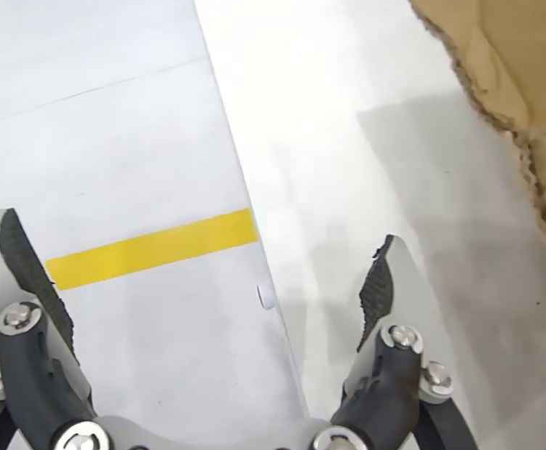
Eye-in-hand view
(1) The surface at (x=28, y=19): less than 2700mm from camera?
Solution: yes
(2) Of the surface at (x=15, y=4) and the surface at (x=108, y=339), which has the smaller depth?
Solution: surface at (x=108, y=339)
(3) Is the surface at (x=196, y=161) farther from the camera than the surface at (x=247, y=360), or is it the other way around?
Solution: surface at (x=196, y=161)
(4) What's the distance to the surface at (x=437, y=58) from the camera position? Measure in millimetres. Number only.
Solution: 244
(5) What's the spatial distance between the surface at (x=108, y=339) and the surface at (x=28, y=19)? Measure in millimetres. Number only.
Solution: 1369
